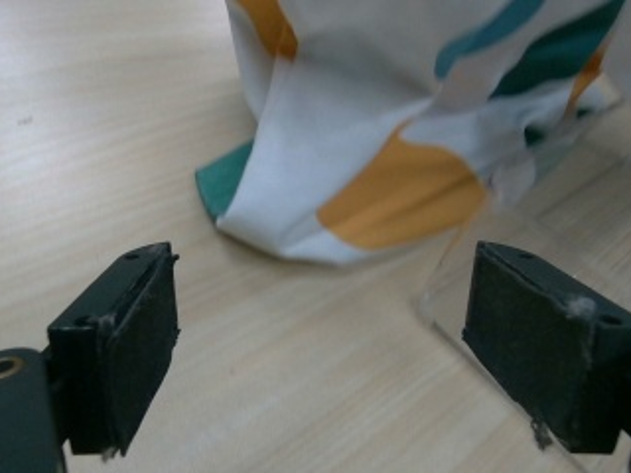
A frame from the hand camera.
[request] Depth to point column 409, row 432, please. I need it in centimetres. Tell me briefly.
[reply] Point column 409, row 432 lies at roughly 17.0 centimetres from the camera.
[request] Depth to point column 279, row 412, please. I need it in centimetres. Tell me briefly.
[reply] Point column 279, row 412 lies at roughly 16.5 centimetres from the camera.
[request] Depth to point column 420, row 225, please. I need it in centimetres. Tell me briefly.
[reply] Point column 420, row 225 lies at roughly 23.2 centimetres from the camera.
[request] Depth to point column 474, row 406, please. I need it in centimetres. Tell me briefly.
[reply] Point column 474, row 406 lies at roughly 18.3 centimetres from the camera.
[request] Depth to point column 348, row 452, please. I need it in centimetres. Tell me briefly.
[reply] Point column 348, row 452 lies at roughly 16.0 centimetres from the camera.
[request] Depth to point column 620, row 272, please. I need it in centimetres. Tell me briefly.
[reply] Point column 620, row 272 lies at roughly 25.6 centimetres from the camera.
